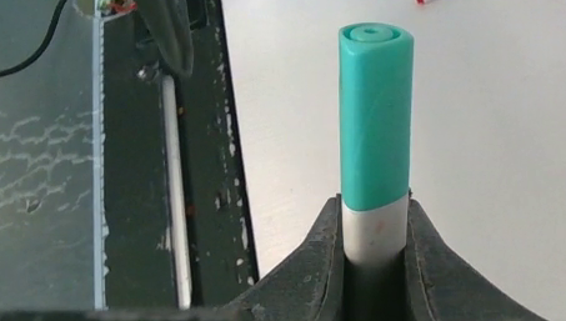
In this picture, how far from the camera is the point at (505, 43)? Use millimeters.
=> Around 397 mm
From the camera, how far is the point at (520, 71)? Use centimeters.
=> Around 38.4 cm
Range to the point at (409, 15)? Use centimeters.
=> Around 44.0 cm
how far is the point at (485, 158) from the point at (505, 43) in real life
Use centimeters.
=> Around 9.9 cm
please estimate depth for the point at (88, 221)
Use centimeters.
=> Around 47.6 cm
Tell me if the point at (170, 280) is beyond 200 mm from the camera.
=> Yes
